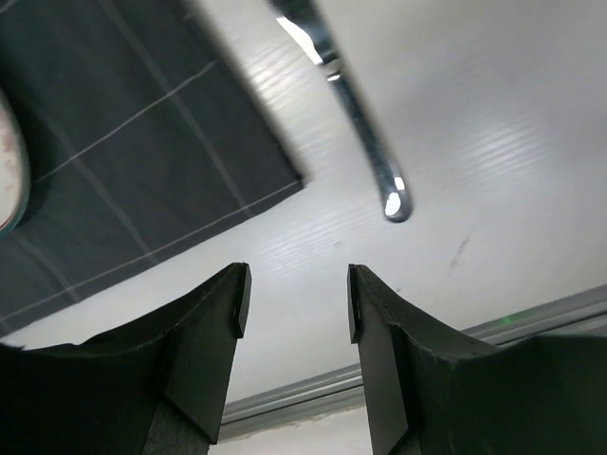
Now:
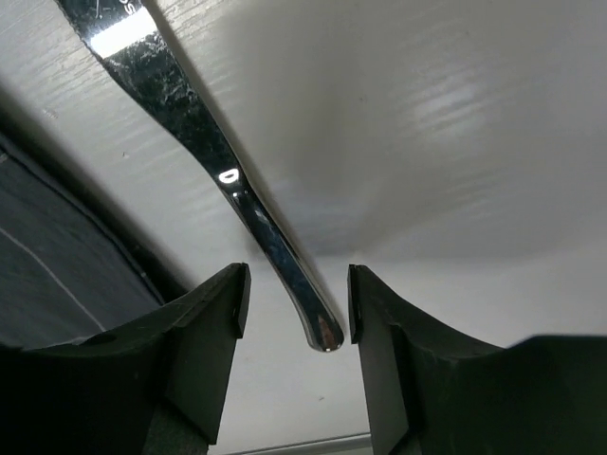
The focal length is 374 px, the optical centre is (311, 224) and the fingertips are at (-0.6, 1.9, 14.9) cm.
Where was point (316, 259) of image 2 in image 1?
[389, 130]
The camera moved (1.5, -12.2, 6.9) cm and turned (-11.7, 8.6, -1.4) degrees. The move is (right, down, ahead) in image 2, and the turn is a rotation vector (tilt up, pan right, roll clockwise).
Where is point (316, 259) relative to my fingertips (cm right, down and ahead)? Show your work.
Match in image 1: (389, 130)
Lens distortion: small
Without the rotation = (389, 130) rotated by (11.7, -8.6, 1.4) degrees = (339, 47)
Parallax in y = 47 - 259 = -212 px
Pixels from centre = 47 - 224 = -177 px
Depth = (focal length * move down - pixels from centre * move ahead) / parallax = (374 * (-12.2) - (-177) * 6.9) / (-212) = (-4562.8 - (-1221.3)) / (-212) = -3341.5 / (-212) = 15.8 cm
Right of the camera = (x - centre x) * depth / focal length = (316 - 311) * 15.8 / 374 = 0.2 cm
Down from the camera = (y - centre y) * depth / focal length = (259 - 224) * 15.8 / 374 = 1.5 cm
From the fingertips = (right, down, depth) - fingertips = (0.2, 1.5, 15.8) - (-0.6, 1.9, 14.9) = (0.8, -0.4, 0.9) cm
Would the fingertips close on that exact spot? maybe
